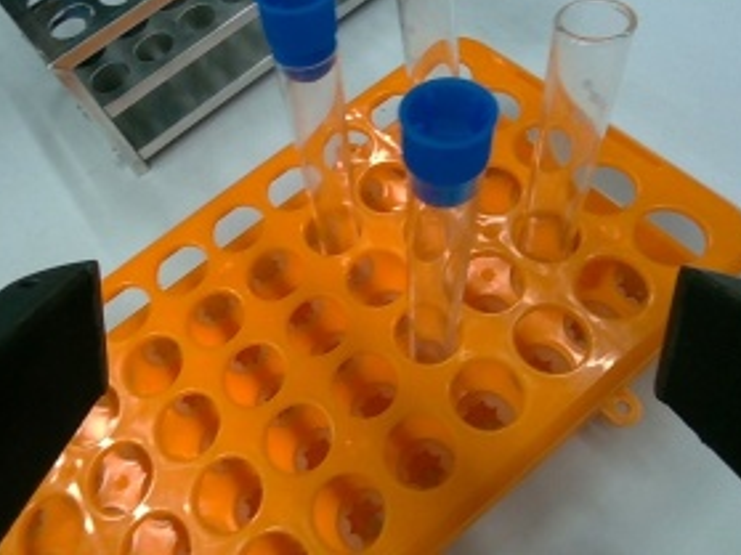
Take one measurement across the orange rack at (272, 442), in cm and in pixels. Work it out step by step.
Physical size ≈ 12.3 cm
Opposite edges: (234, 183), (469, 521)
Apparent size = √((469 - 234)² + (521 - 183)²) = 412 px
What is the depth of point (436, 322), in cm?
14.3
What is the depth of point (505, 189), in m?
0.177
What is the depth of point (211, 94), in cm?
27.6
